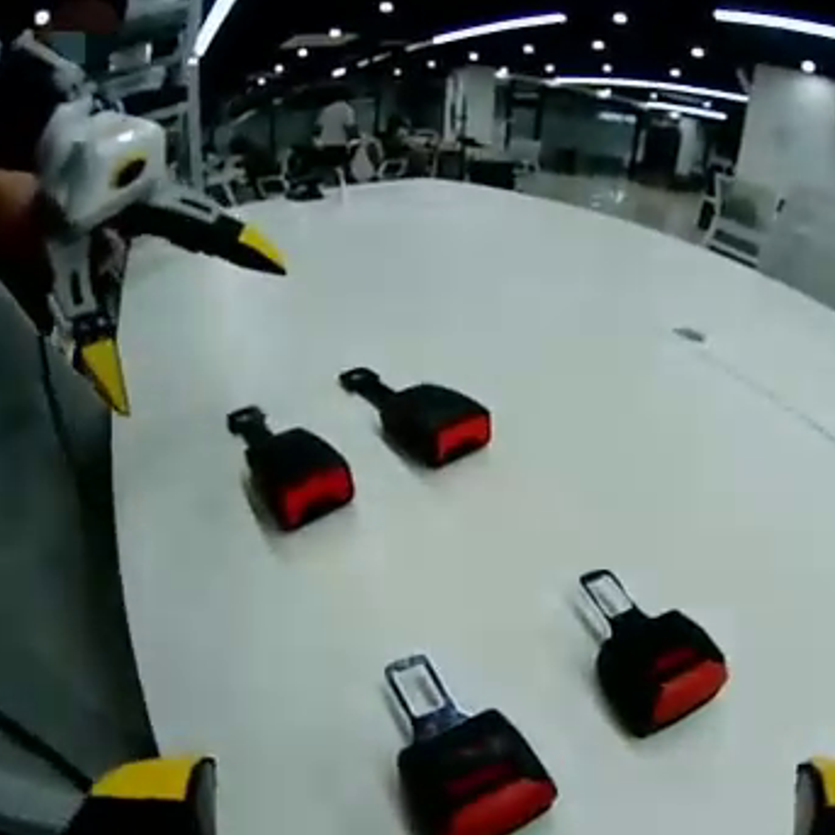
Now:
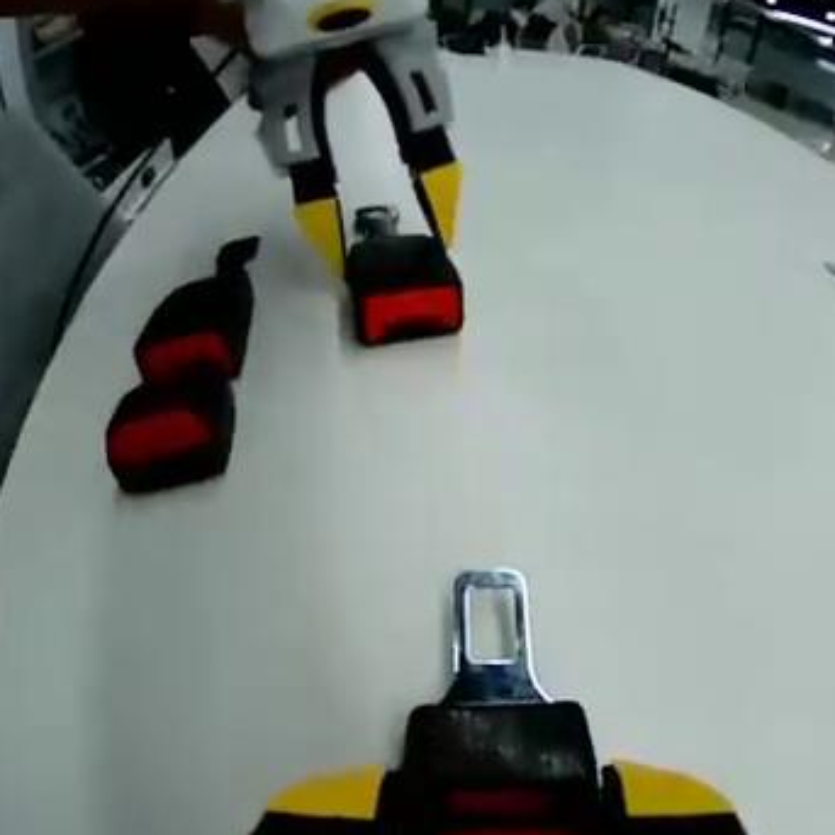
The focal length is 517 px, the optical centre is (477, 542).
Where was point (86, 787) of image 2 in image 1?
[367, 814]
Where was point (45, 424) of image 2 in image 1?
[151, 572]
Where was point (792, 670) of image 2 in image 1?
[752, 580]
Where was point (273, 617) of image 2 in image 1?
[462, 642]
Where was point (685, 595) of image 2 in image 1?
[678, 560]
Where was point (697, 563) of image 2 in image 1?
[676, 543]
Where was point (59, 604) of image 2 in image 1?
[267, 696]
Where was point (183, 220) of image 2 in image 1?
[174, 393]
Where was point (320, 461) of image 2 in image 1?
[435, 547]
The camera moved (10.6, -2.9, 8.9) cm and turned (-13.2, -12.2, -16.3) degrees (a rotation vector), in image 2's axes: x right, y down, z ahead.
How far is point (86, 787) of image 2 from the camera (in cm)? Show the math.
Match in image 1: (367, 814)
Lens distortion: too large to triangulate
Depth by eye ≈ 12.2 cm
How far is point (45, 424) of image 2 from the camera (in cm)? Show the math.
Match in image 1: (151, 572)
Lens distortion: too large to triangulate
Depth by eye ≈ 19.6 cm
